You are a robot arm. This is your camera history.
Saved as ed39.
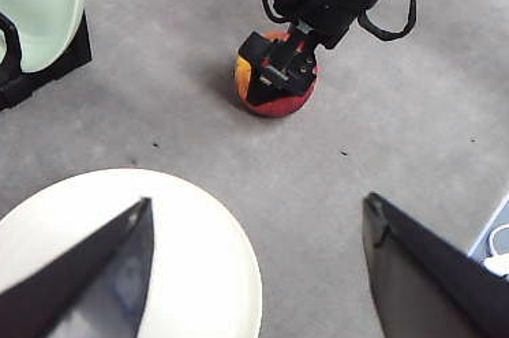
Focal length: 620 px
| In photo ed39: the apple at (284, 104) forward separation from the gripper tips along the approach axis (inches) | 15.1 |
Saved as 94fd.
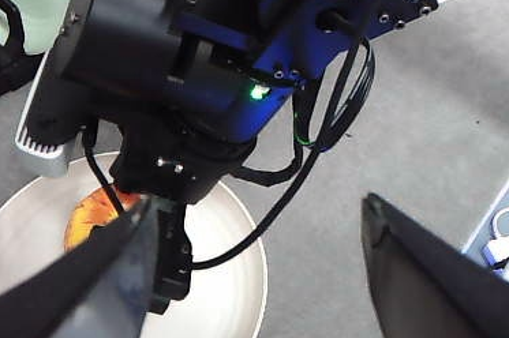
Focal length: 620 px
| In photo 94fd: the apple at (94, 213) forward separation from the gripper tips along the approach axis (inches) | 10.3 |
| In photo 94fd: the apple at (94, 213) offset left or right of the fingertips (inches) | left by 4.5 |
